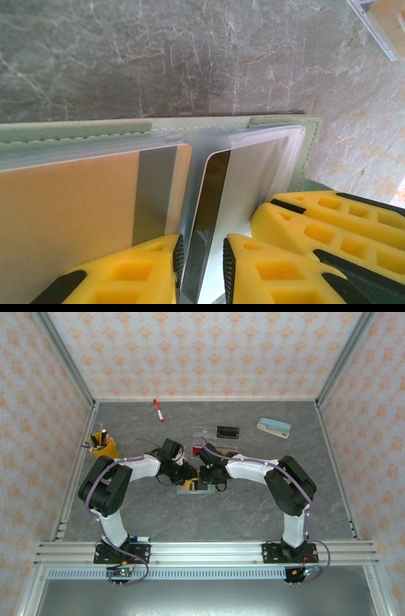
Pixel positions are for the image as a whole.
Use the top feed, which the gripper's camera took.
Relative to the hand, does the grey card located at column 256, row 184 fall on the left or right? Right
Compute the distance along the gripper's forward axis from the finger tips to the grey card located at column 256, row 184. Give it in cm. ~2.5 centimetres
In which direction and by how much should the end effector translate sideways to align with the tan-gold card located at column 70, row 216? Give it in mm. Left by 32 millimetres
